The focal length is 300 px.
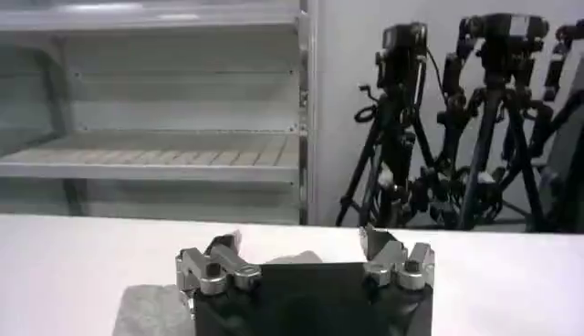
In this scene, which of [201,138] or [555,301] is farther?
[201,138]

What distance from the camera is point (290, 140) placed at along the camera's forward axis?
3.265ft

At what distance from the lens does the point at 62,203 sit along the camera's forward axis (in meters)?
1.170

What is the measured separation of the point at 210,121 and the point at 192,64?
0.203 metres

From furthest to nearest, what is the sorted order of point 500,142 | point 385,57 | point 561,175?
1. point 500,142
2. point 561,175
3. point 385,57

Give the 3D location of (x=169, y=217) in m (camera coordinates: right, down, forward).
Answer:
(-0.504, 0.175, 1.198)

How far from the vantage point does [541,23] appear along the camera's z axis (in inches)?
30.24

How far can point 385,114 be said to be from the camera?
0.800 meters

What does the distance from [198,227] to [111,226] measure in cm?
10.9

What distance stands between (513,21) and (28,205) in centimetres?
168.8

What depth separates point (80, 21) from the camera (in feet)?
2.207

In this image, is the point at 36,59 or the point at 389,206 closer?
the point at 389,206

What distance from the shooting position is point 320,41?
1117mm

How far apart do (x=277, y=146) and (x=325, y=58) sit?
441mm

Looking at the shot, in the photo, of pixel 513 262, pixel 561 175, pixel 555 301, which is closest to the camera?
pixel 555 301

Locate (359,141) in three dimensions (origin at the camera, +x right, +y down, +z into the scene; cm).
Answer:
(25.7, -12.7, 121.3)

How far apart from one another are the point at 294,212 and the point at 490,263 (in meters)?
0.880

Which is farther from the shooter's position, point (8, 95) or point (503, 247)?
point (8, 95)

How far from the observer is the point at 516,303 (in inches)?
9.59

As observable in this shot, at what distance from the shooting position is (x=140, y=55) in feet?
3.432

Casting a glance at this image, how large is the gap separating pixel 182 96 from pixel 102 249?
0.860m

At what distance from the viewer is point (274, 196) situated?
3.725 feet

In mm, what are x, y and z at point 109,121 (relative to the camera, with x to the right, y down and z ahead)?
(-707, -196, 1134)
